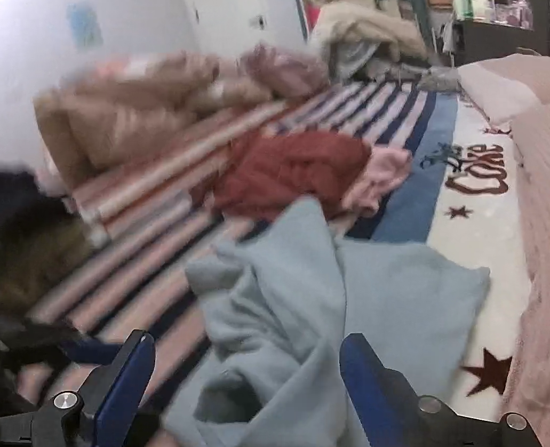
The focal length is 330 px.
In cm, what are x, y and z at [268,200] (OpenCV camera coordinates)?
(-0.9, -3.1, 44.7)

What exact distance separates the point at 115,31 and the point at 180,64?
1.985 m

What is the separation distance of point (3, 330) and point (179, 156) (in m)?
0.669

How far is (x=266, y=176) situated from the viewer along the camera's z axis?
0.475 meters

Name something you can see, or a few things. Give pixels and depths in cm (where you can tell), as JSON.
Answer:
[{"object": "light blue garment", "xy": [332, 307]}, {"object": "dark red garment", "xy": [294, 173], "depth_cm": 44.8}]

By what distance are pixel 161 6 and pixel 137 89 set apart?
9.358 feet

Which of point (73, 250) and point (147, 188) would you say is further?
point (147, 188)

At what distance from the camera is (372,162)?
457 mm

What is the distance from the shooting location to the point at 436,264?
0.942 ft

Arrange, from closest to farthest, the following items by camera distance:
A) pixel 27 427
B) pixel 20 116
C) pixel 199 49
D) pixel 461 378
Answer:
pixel 27 427 → pixel 461 378 → pixel 20 116 → pixel 199 49

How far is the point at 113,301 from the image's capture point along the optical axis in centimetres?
34.7

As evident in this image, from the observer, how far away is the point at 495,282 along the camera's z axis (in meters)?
0.268

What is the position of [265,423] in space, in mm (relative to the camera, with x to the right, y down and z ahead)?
(-3, 97, 139)

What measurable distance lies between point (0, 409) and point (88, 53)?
2988mm

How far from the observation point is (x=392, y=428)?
6.6 cm

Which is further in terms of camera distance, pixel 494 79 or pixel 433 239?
pixel 494 79

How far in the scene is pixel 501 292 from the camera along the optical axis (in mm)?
255

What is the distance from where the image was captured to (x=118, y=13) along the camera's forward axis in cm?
236.8
